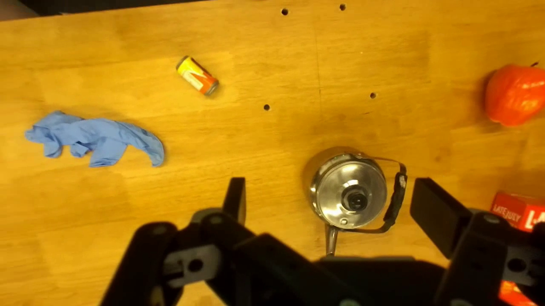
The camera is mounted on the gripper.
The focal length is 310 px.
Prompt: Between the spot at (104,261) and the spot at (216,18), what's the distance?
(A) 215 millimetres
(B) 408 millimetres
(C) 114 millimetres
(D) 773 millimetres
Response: (B)

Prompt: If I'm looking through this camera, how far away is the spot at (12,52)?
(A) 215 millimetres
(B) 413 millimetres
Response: (B)

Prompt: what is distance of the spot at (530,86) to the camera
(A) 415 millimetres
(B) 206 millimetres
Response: (A)

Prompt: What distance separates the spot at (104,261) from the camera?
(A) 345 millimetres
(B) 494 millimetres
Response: (B)

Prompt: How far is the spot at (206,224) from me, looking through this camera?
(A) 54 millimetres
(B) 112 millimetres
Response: (B)

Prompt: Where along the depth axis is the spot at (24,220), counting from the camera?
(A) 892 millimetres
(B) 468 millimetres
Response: (B)

